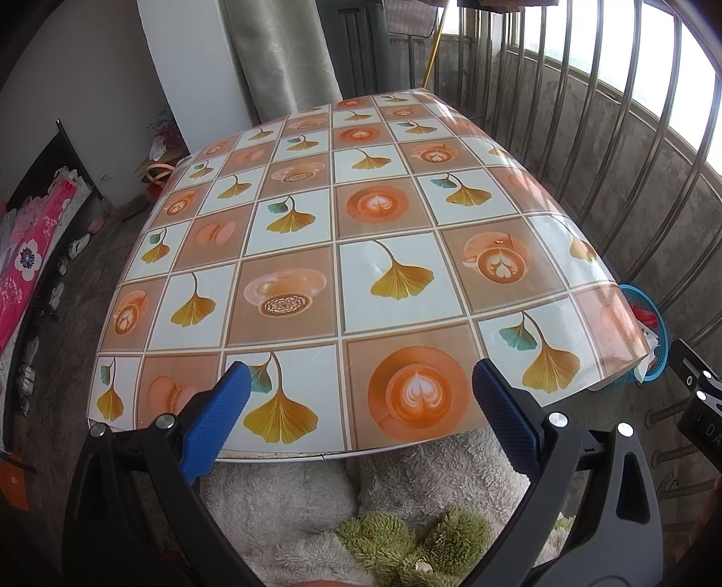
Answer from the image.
From the look of it, the spot at pixel column 581, row 320 is 178 millimeters from the camera.
Measured from the camera, the spot at pixel column 497, row 110 is 1129 millimeters away.
From the look of it, the spot at pixel column 266, row 408 is 176 millimeters from the camera.
In this image, the depth of the spot at pixel column 274, row 165 is roughly 378 millimeters.
A straight line from the spot at pixel column 542, row 191 to the spot at pixel column 506, row 490 would be 342 millimeters long.
